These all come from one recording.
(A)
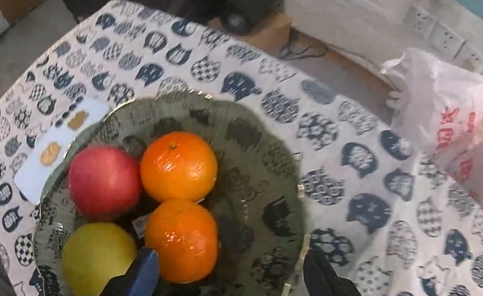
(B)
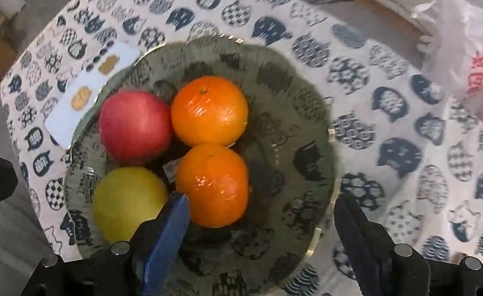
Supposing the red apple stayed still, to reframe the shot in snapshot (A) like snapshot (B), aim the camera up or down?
down

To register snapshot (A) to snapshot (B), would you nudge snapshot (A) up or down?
up

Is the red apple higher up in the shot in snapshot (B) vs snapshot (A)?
yes

